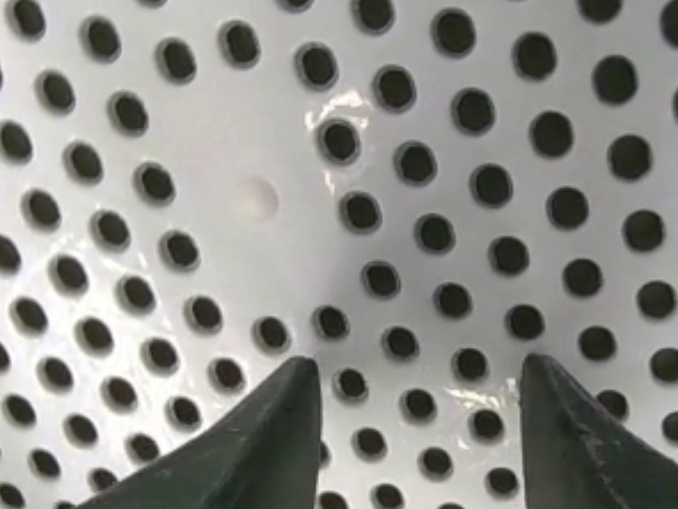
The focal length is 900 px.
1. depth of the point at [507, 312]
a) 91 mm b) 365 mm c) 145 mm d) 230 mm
c) 145 mm
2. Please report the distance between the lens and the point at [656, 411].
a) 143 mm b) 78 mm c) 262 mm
a) 143 mm
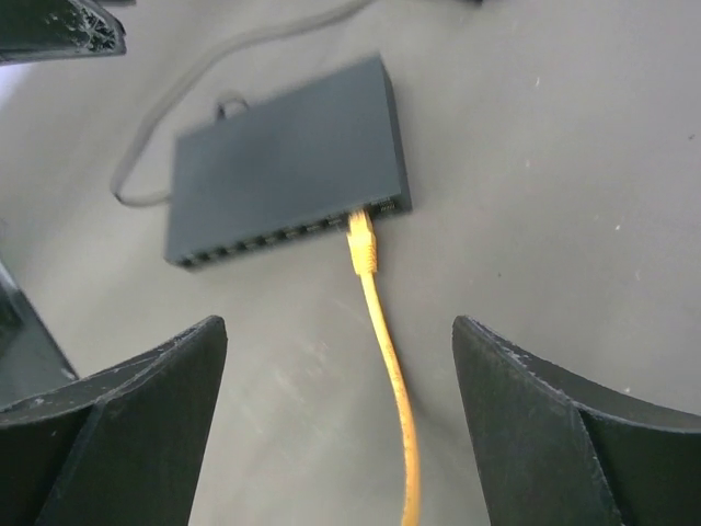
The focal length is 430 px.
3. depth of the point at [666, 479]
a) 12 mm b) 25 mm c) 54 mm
c) 54 mm
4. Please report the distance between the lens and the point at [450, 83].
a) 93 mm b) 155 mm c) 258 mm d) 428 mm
c) 258 mm
